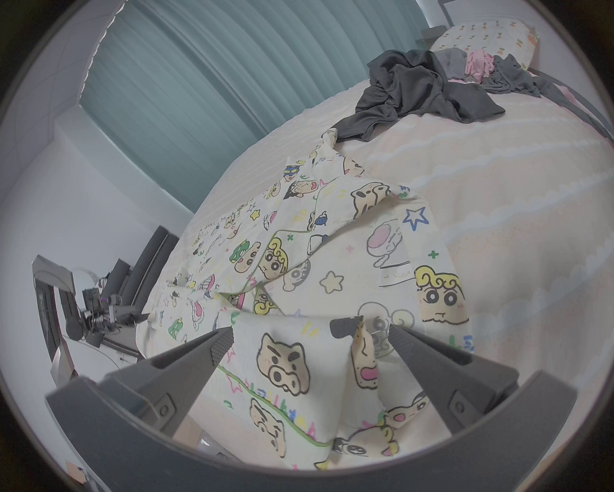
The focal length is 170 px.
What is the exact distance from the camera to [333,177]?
0.203 metres

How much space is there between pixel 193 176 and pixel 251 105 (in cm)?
117.2

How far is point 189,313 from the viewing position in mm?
238

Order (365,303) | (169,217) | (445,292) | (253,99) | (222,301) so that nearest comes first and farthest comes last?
(445,292)
(365,303)
(222,301)
(253,99)
(169,217)

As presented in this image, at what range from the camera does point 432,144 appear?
17.0 cm

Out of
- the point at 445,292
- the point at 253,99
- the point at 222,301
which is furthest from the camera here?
the point at 253,99

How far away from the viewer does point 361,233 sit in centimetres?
16.2

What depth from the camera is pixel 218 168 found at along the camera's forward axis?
161.2 centimetres

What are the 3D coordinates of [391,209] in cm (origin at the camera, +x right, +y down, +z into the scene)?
(8.6, -3.8, 15.5)

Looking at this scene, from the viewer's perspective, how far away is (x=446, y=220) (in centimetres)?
11.6

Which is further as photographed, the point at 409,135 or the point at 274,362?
the point at 409,135

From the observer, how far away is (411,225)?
0.133 metres

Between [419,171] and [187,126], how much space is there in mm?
2015

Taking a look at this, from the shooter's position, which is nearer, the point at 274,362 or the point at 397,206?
the point at 274,362

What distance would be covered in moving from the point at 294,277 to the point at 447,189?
0.611 ft

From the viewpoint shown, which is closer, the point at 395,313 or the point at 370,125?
the point at 395,313

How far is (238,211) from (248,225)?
0.341 ft

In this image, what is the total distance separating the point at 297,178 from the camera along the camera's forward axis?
0.278 meters

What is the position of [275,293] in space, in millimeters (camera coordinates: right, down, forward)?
(-36, 54, 181)

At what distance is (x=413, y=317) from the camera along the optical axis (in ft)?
0.311

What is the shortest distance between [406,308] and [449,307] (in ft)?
0.096

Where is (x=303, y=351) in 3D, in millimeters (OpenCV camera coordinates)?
(-2, 71, 101)

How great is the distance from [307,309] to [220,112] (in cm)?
176.9
